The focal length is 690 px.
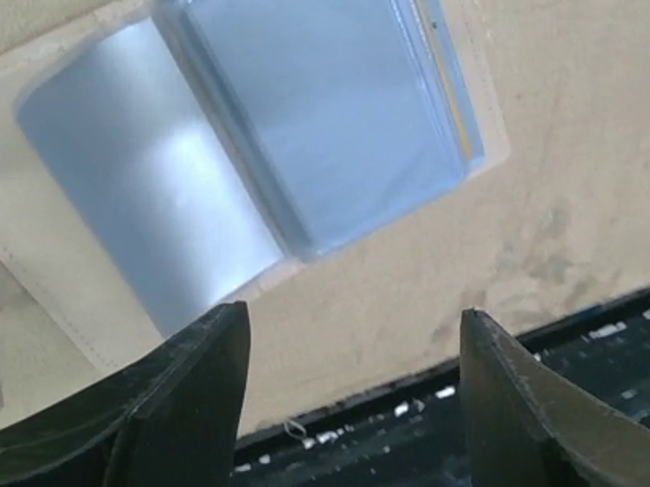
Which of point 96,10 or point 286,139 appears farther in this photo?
point 286,139

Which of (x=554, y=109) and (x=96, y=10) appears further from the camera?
(x=554, y=109)

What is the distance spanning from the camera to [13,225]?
20.6 centimetres

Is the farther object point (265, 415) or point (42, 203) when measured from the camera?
point (265, 415)

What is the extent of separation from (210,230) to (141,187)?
0.084 feet

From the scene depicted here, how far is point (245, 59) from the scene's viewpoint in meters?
0.198

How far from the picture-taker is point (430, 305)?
27.0 cm

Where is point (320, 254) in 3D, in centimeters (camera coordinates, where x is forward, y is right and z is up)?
(23.5, -0.1, -0.4)

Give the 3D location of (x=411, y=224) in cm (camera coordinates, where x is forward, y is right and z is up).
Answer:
(24.8, 3.2, 0.7)

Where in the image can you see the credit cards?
(332,99)

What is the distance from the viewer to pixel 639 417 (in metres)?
0.338

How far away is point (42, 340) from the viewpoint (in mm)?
228

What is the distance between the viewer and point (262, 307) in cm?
24.7

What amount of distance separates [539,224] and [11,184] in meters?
0.186

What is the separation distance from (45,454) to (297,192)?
6.09 inches

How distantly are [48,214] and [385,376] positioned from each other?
14.3cm

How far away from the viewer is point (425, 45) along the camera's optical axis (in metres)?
0.207

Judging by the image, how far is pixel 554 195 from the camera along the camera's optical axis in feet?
0.859
